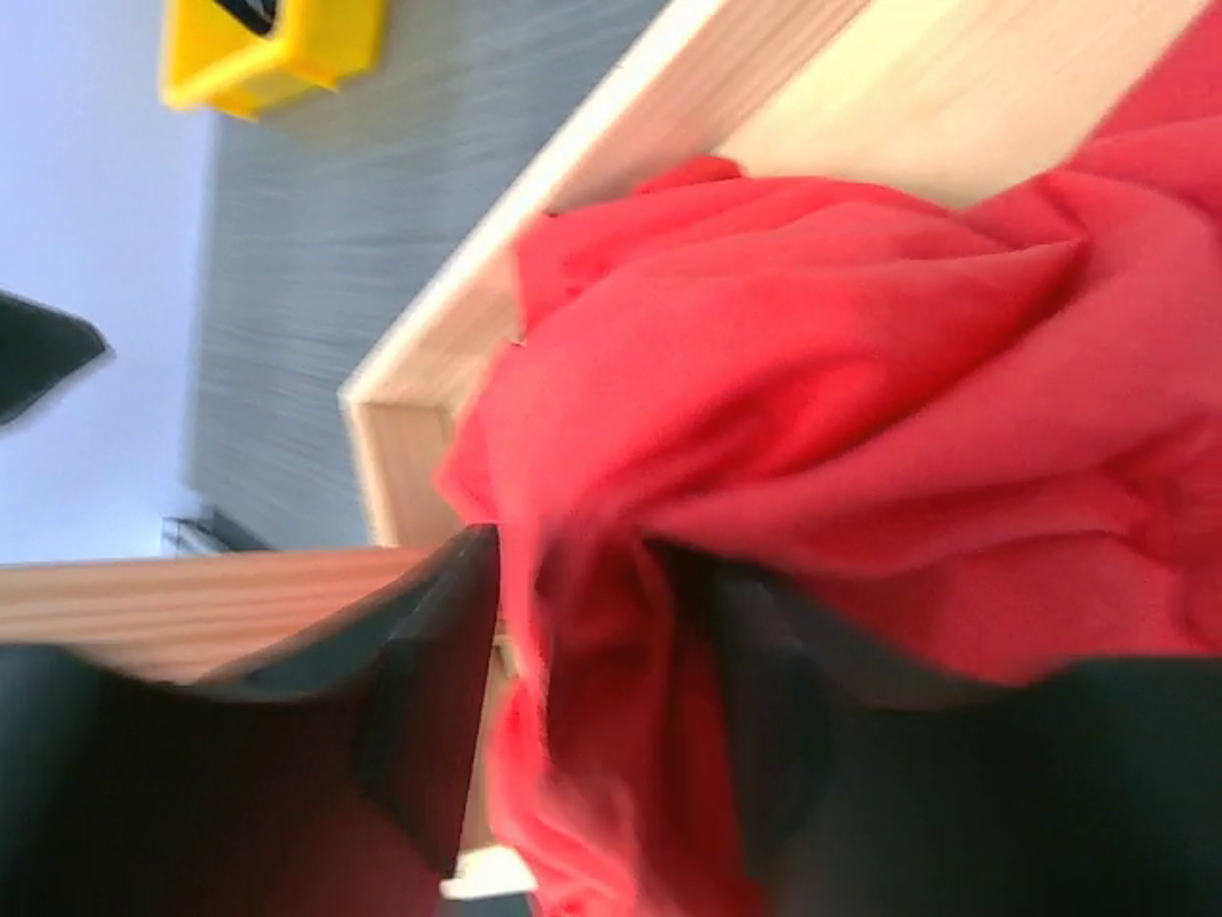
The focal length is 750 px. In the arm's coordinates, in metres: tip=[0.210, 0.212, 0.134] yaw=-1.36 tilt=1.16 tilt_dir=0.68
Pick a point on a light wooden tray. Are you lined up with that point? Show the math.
Light wooden tray: at (944, 100)
Where the gripper would land if lowered vertically: (874, 539)
Error right in the image ≈ 0.028 m
Error up in the image ≈ 0.127 m
Image right, in the arm's axes = (cos(yaw), sin(yaw)) = (cos(-1.36), sin(-1.36)) = (0.209, -0.978)
Image up, in the arm's axes = (-sin(yaw), cos(yaw)) = (0.978, 0.209)
Move = error right × image right + error up × image up = 0.028 × (0.209, -0.978) + 0.127 × (0.978, 0.209) = (0.130, -0.001) m
Target = tip + move = (0.210, 0.212) + (0.130, -0.001) = (0.340, 0.211) m
Distance to move = √(0.130² + (-0.001)²) = 0.130 m
Lined up (within 0.02 m)? 0.130 ≥ 0.02, so no
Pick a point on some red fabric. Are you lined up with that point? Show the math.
Red fabric: at (905, 402)
Where the gripper would land if lowered vertically: (874, 539)
Error right in the image ≈ 0.050 m
Error up in the image ≈ 0.027 m
Image right, in the arm's axes = (cos(yaw), sin(yaw)) = (cos(-1.36), sin(-1.36)) = (0.209, -0.978)
Image up, in the arm's axes = (-sin(yaw), cos(yaw)) = (0.978, 0.209)
Move = error right × image right + error up × image up = 0.050 × (0.209, -0.978) + 0.027 × (0.978, 0.209) = (0.037, -0.043) m
Target = tip + move = (0.210, 0.212) + (0.037, -0.043) = (0.247, 0.169) m
Distance to move = √(0.037² + (-0.043)²) = 0.057 m
Lined up (within 0.02 m)? 0.057 ≥ 0.02, so no
